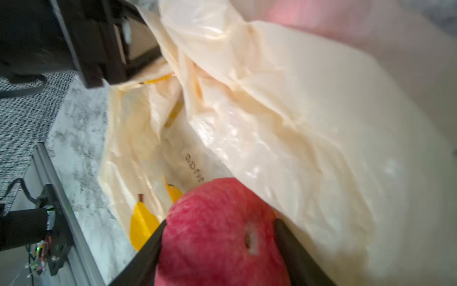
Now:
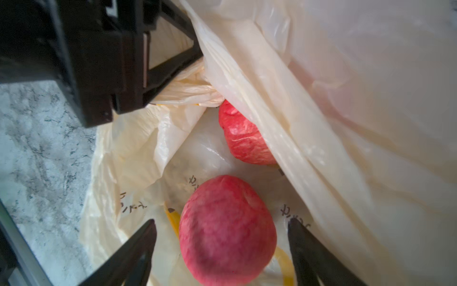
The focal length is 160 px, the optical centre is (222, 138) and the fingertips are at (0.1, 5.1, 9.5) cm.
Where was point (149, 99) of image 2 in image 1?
[131, 74]
